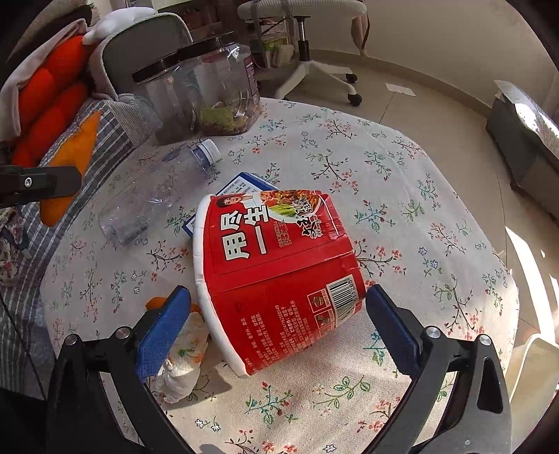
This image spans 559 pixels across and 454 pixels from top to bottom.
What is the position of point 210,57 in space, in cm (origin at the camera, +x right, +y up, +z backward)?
(-9.3, 22.9, -20.9)

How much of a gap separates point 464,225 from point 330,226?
9.19 inches

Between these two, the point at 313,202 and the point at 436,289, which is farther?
the point at 436,289

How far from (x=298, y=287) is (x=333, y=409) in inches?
4.47

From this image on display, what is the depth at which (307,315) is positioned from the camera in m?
0.104

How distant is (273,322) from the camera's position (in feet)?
0.331

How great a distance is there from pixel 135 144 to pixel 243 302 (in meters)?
0.424

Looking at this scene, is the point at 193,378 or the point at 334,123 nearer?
the point at 193,378

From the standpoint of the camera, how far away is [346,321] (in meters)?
0.155

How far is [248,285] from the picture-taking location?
105 millimetres

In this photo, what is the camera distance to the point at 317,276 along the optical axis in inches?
4.22

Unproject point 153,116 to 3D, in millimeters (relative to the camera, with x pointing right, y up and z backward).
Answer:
(-229, 203, -302)

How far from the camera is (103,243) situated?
23.3 cm

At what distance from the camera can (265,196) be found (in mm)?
137

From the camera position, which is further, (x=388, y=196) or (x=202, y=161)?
(x=202, y=161)

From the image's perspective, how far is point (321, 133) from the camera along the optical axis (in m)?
0.280

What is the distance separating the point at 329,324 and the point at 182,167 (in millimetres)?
229

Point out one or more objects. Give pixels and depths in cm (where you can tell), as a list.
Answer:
- blue carton (241, 183): 22.3 cm
- crumpled tissue (183, 360): 12.3 cm
- white bin (531, 367)
- red instant-noodle cup (280, 251): 11.2 cm
- small peel scrap (157, 302)
